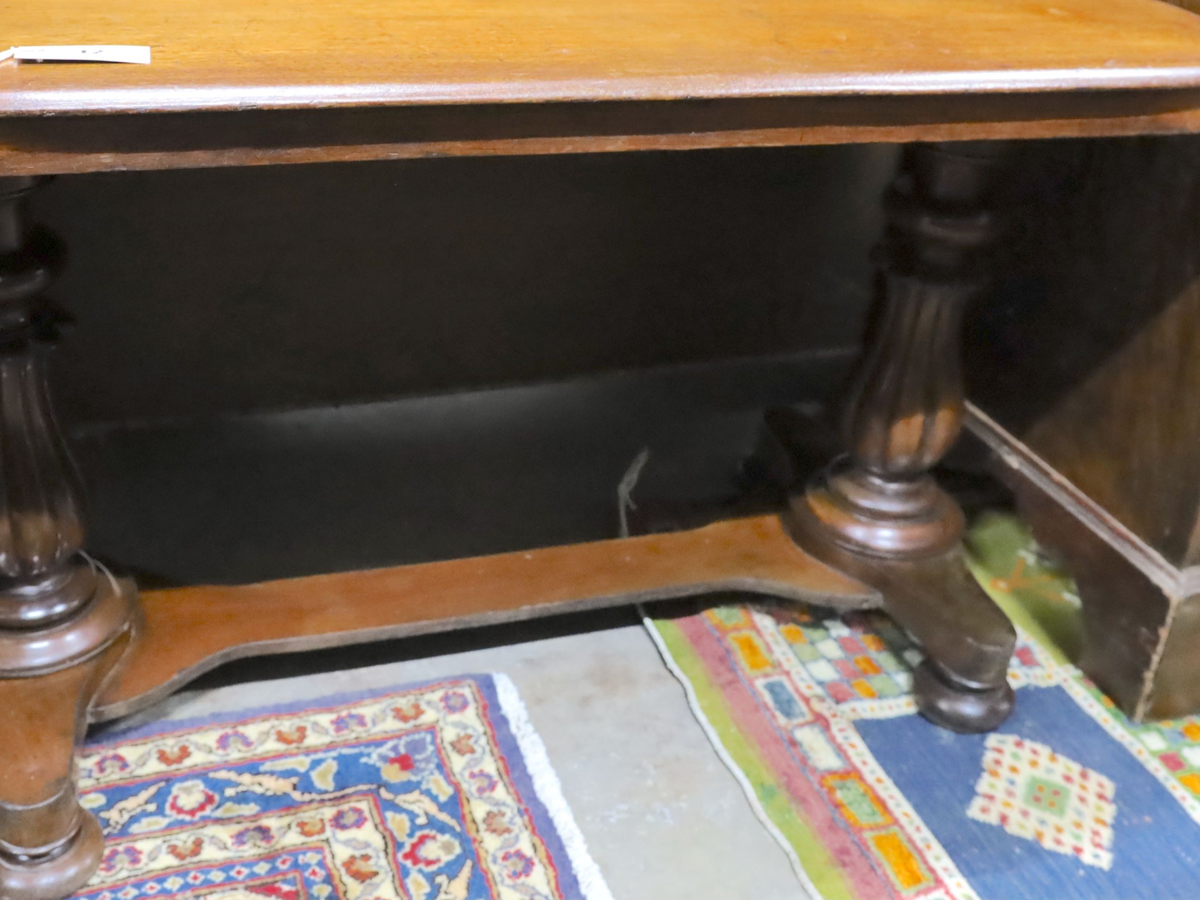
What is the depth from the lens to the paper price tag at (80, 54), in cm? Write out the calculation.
Opposite edges: (13, 52), (150, 54)
Actual size across the view ≈ 9.2 cm
Size in the image = sqrt((150 - 13)^2 + (54 - 52)^2) = 137 px
Focal length ≈ 1230 px
Depth = focal length * actual size / size in the image = 1230 * 9.2 / 137 = 82.6 cm
